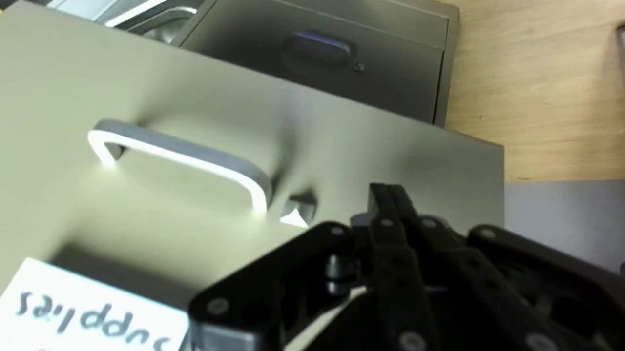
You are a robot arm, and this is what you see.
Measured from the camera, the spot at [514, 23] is 593 mm away.
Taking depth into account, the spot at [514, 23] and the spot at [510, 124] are 235 mm apart.
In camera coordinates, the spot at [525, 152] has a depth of 811 mm.
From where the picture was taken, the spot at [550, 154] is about 794 mm away.
